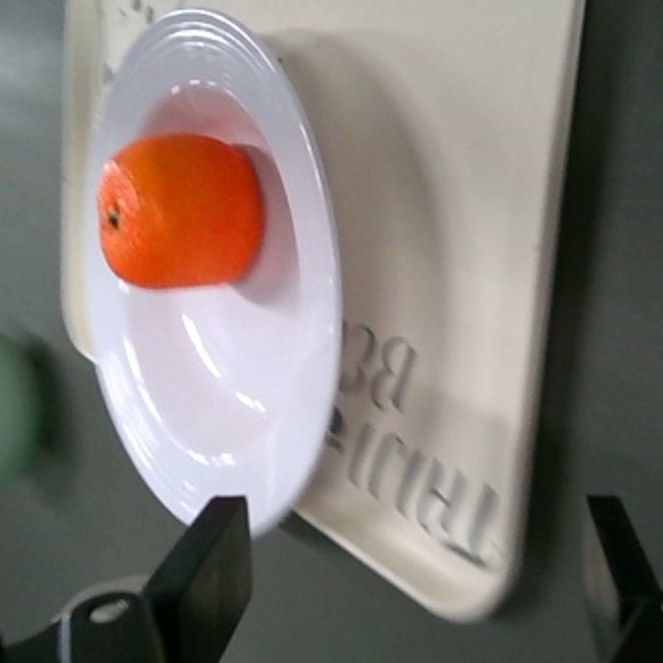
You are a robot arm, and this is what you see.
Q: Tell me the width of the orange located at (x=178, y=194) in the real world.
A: roughly 2.6 inches
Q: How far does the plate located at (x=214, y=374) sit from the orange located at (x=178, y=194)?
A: roughly 4.0 inches
